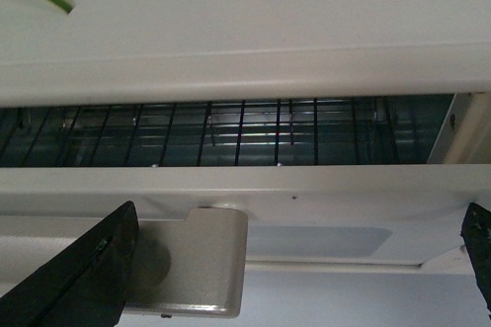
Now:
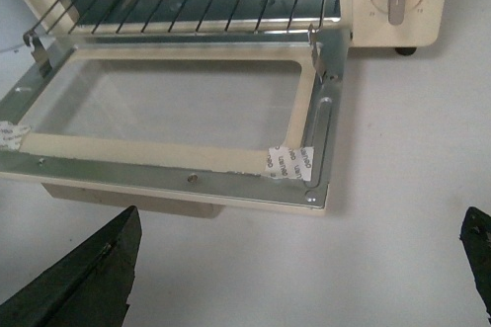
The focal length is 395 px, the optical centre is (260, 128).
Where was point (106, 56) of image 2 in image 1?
hidden
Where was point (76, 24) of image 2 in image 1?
hidden
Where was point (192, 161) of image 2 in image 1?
out of view
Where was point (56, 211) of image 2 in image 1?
out of view
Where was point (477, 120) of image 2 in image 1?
out of view
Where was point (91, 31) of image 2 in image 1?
hidden
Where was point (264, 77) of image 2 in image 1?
[293, 296]
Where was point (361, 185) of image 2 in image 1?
out of view
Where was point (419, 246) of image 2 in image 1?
out of view
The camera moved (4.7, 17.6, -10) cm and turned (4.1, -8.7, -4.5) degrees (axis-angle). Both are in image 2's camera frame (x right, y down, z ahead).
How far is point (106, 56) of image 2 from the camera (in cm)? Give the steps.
In image 1: hidden, so can't triangulate
Depth by eye ≈ 34.6 cm
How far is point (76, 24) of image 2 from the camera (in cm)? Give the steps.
In image 1: hidden, so can't triangulate
Depth by eye ≈ 36.0 cm
